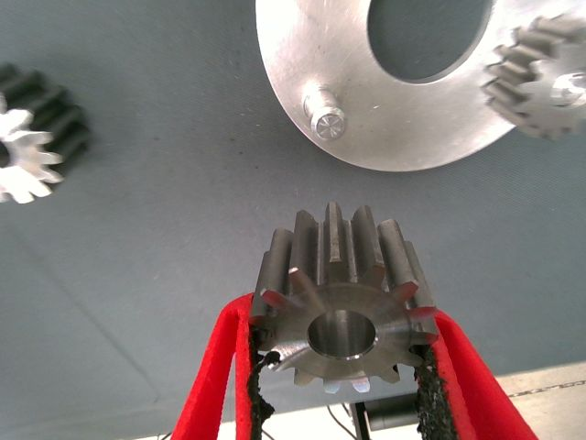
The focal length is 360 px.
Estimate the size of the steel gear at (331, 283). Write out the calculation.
Real size ≈ 4.6 cm
Edges: (307, 213), (368, 388)
Size in the image = √((368 − 307)² + (388 − 213)²) = 185 px
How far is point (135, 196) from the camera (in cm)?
19.1
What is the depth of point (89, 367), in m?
0.282
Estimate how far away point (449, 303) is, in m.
0.267
